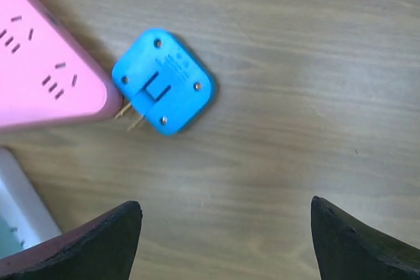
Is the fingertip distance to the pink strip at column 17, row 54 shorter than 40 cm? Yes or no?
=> Yes
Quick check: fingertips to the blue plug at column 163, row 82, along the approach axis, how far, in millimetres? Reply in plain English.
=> The axial distance from the jaws to the blue plug at column 163, row 82 is 112 mm.
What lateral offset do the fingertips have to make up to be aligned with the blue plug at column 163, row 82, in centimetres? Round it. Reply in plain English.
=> The lateral move that lines the hand up with the blue plug at column 163, row 82 is 4 cm to the left.
